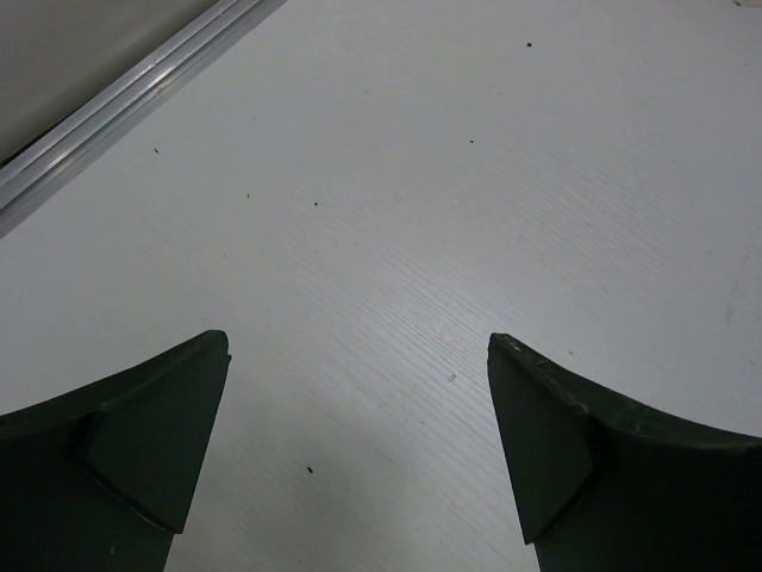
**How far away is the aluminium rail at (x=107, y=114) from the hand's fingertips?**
0.287 m

